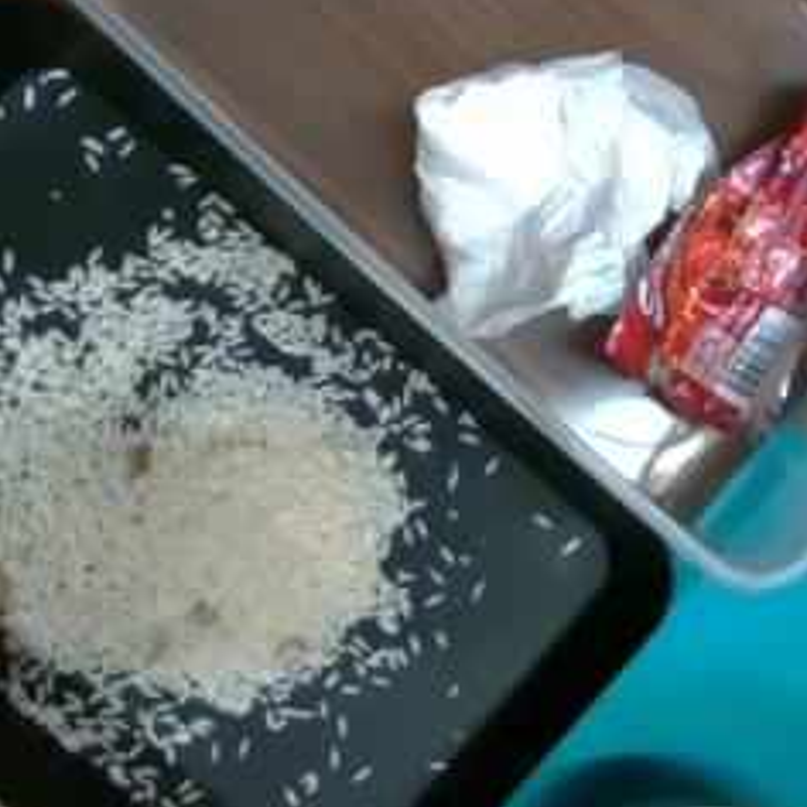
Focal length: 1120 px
Is the horizontal gap from the white tissue to the left edge bigger than half the image width?
yes
If the white tissue is tapped gently on its right side as the camera sees it, so it shifts a bit, are the red wrapper and the white tissue closer together or further apart afterwards?
further apart
To spot the red wrapper near the beginning of an edge-to-edge sweep of the photo, should the sweep begin at the left or right edge?
right
